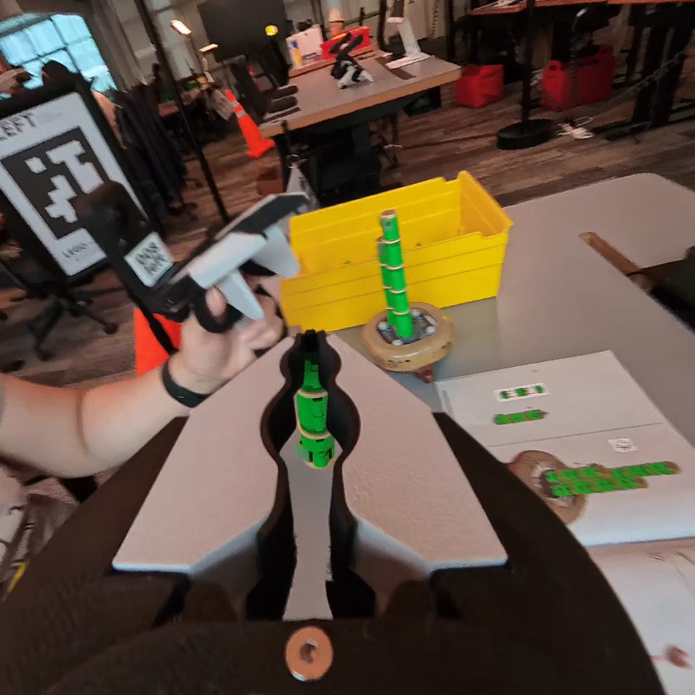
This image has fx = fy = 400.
Give me the depth of point (601, 10). No need to be exact.
Answer: 104 in
Give me the depth of point (619, 585). No need to be exact.
Answer: 11 in
Give me the depth of point (321, 495). No need to be exact.
Answer: 15 in
